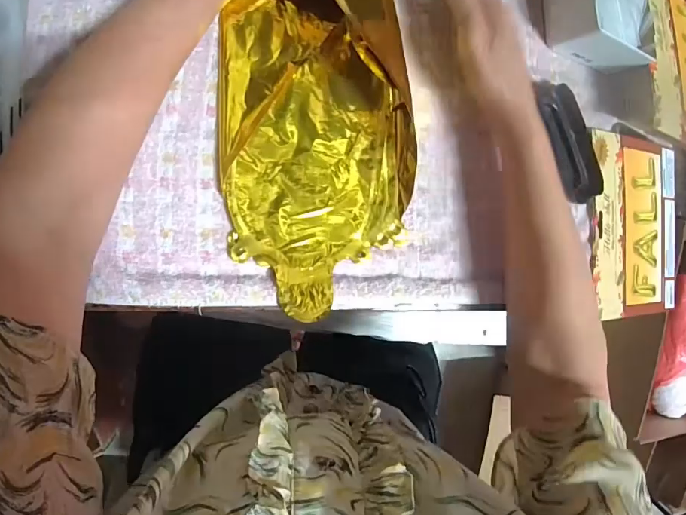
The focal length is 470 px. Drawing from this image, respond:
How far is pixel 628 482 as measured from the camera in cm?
23.9

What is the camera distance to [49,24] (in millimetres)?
280

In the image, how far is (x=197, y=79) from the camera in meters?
0.321

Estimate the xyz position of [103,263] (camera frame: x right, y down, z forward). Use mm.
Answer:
(-165, 2, 293)

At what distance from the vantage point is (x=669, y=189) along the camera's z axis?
0.457 m

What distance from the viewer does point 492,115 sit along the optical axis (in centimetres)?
34.1

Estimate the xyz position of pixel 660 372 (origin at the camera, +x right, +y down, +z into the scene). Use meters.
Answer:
(0.765, 0.239, 0.887)

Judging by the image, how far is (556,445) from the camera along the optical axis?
0.930 ft

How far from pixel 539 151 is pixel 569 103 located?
11.4cm

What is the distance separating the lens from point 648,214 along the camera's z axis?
1.470 ft

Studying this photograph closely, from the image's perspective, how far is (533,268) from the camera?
33.6 centimetres

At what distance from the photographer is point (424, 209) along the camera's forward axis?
37.9cm

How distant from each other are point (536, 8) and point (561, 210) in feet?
0.774

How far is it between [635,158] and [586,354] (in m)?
0.261

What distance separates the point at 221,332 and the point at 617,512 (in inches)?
19.12

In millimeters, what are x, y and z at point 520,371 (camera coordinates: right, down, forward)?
(146, 87, 349)
